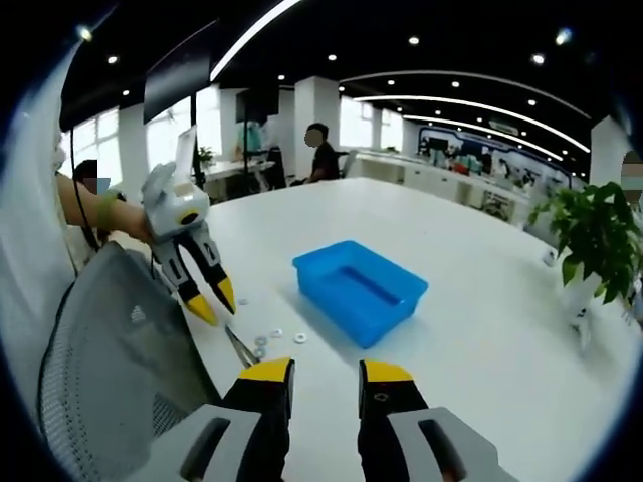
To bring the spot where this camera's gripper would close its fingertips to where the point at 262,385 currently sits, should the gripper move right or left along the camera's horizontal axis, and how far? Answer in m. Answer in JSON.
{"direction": "left", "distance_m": 0.029}

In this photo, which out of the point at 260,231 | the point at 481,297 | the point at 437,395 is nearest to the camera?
the point at 437,395

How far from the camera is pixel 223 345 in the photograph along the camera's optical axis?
0.762 feet

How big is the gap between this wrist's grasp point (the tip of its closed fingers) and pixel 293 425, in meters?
0.111

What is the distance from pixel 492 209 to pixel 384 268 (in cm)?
455.3

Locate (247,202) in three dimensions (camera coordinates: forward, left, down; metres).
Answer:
(0.768, 0.298, -0.211)

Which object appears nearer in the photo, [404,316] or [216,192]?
[404,316]

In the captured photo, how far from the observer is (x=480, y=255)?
0.451 meters

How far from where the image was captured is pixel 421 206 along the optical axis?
0.787m

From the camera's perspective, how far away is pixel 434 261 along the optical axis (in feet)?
1.376

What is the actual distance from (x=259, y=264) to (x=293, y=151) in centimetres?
468.5

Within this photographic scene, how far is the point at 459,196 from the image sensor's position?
2.291m

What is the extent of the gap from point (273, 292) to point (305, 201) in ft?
1.666

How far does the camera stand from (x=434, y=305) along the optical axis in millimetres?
304

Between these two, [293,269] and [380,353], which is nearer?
[380,353]

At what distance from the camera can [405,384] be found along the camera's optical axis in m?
0.073

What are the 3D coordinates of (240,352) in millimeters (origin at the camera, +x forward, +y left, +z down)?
(227, 103, 118)

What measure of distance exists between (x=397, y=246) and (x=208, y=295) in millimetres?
407

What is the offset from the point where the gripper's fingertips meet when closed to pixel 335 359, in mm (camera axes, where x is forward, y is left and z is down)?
(102, -8, 59)

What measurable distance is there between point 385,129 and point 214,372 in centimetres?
671.6

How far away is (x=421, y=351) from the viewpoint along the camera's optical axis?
9.11 inches

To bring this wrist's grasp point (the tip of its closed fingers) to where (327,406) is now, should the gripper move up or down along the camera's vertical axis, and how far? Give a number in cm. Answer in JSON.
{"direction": "down", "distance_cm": 9.0}

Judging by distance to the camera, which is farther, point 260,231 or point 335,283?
point 260,231

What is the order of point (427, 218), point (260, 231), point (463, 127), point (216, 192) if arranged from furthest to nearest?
point (463, 127)
point (216, 192)
point (427, 218)
point (260, 231)

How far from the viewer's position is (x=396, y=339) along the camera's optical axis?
9.91 inches

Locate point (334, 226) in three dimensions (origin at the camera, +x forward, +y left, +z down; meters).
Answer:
(0.563, -0.025, -0.080)

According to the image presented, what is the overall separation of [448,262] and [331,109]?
4.219m
